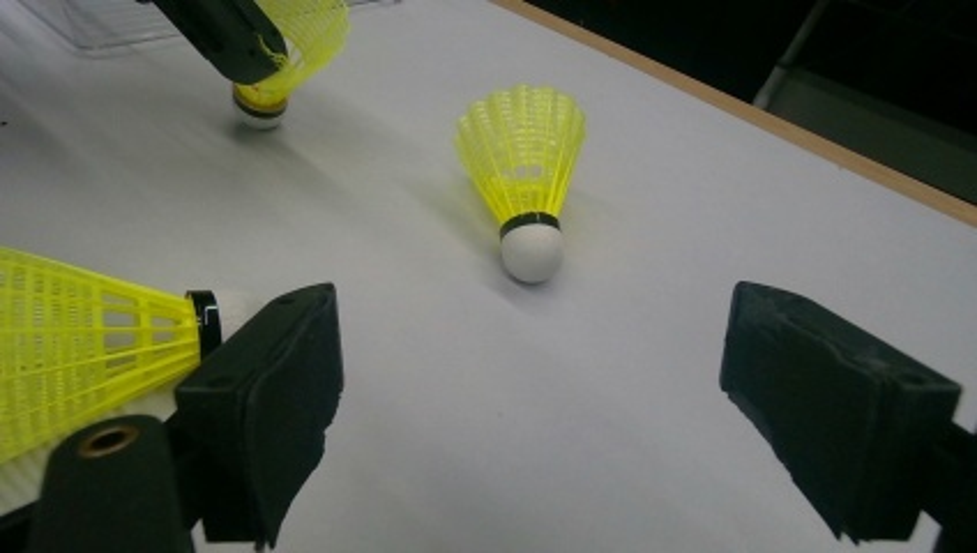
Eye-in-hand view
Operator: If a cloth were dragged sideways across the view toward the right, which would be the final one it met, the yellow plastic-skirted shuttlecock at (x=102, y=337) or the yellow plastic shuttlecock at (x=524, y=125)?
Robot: The yellow plastic shuttlecock.
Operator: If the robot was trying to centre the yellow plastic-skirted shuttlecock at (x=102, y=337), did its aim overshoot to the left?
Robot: No.
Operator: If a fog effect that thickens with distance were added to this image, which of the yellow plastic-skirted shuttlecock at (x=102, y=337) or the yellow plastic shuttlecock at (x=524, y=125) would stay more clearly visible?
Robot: The yellow plastic-skirted shuttlecock.
